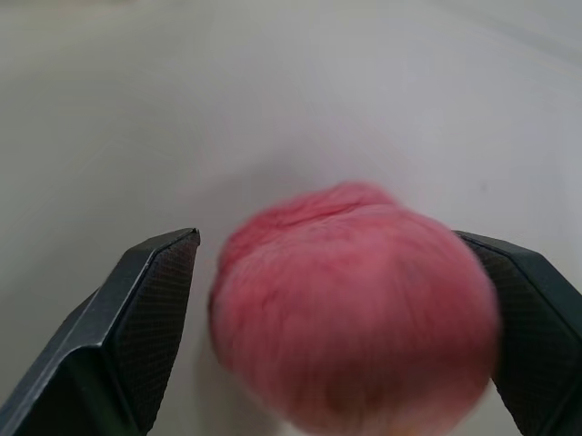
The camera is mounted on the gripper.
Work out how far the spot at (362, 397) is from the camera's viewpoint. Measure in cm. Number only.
6.5

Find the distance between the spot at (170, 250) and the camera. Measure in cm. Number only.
7.8

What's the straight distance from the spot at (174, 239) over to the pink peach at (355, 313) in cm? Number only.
4.4

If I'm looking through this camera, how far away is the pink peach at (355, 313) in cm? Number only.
6.5

